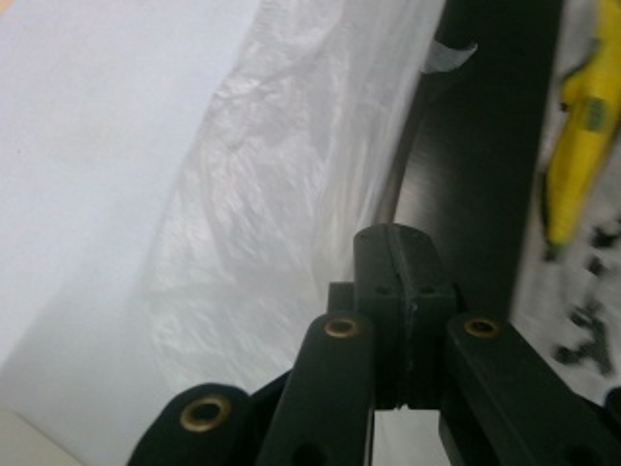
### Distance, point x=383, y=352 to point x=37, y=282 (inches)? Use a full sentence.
From point x=383, y=352 to point x=37, y=282 it is 7.9 inches.

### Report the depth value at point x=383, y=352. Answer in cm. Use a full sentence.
Point x=383, y=352 lies at roughly 7.8 centimeters from the camera.

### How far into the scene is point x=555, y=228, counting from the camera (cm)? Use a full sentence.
The z-distance from the camera to point x=555, y=228 is 15.3 centimeters.

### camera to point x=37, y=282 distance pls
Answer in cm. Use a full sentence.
Relative to the camera, point x=37, y=282 sits at a depth of 21.6 centimeters.

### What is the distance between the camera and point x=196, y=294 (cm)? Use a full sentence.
The distance from the camera to point x=196, y=294 is 19.8 centimeters.

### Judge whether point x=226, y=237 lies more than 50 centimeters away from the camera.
No

